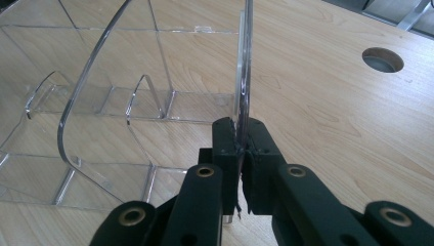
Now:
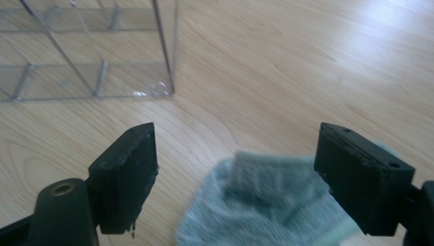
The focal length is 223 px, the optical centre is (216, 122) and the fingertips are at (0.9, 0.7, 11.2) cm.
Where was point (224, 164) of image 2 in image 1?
out of view
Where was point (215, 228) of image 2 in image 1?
out of view
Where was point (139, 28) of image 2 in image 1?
[193, 119]
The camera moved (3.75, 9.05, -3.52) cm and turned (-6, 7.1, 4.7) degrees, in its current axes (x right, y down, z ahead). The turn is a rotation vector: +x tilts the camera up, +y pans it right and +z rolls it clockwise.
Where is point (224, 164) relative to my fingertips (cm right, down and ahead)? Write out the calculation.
Match in image 1: out of view, so can't triangulate
Depth by eye: about 18.8 cm
Right of the camera = (x - centre x) * depth / focal length = (224 - 216) * 18.8 / 223 = 0.7 cm
Down from the camera = (y - centre y) * depth / focal length = (164 - 122) * 18.8 / 223 = 3.5 cm
From the fingertips = (right, down, depth) - fingertips = (0.7, 3.5, 18.8) - (0.9, 0.7, 11.2) = (-0.2, 2.8, 7.6) cm
If I closed now, would that point be between the fingertips? no
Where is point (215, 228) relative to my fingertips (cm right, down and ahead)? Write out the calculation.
Match in image 1: out of view, so can't triangulate
Depth by eye: about 14.1 cm
Right of the camera = (x - centre x) * depth / focal length = (215 - 216) * 14.1 / 223 = -0.1 cm
Down from the camera = (y - centre y) * depth / focal length = (228 - 122) * 14.1 / 223 = 6.7 cm
From the fingertips = (right, down, depth) - fingertips = (-0.1, 6.7, 14.1) - (0.9, 0.7, 11.2) = (-1.0, 6.0, 2.9) cm
If I closed now, would that point be between the fingertips? no
